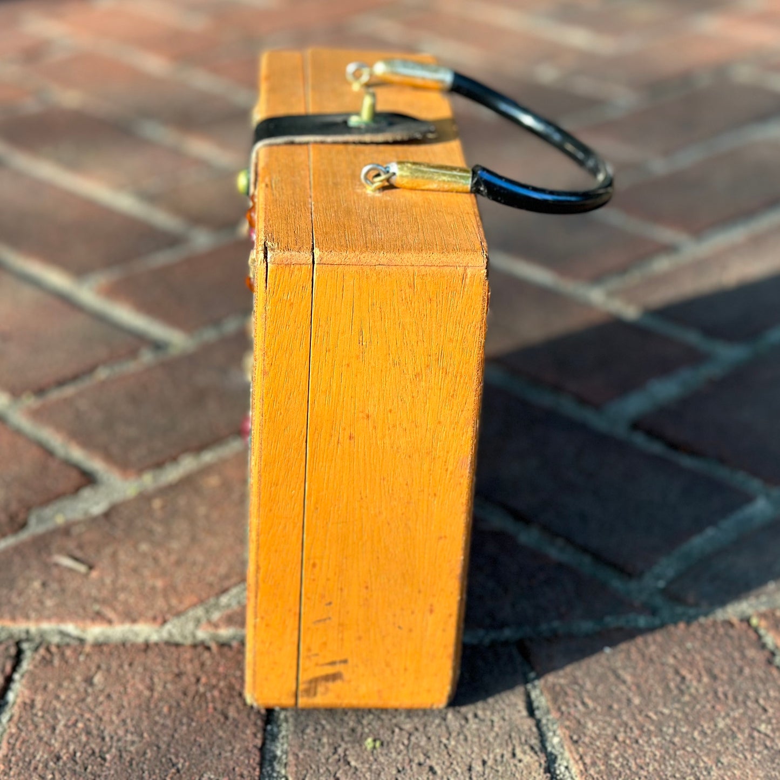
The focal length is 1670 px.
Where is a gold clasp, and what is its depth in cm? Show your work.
Location: (417, 176)
Edges: (360, 174), (470, 178)
Apparent span = √((470 − 360)² + (178 − 174)²) = 110 px
Physical span ≈ 4.3 cm
Depth = focal length × physical span ÷ apparent span = 1670 × 4.3 ÷ 110 = 65.3 cm
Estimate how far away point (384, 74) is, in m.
0.74
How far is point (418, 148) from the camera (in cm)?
69.9
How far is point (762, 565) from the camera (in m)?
0.79
